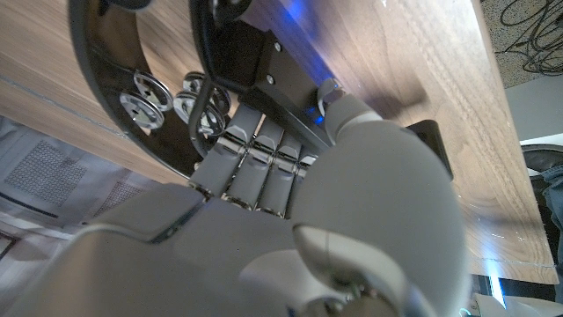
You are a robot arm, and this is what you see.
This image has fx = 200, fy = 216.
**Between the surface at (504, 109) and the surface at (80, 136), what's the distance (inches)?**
27.3 in

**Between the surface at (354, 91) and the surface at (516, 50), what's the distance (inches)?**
57.3 in

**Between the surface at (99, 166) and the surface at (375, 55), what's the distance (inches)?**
28.0 in

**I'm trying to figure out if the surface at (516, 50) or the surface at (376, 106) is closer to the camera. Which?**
the surface at (376, 106)

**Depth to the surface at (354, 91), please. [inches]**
6.7 in

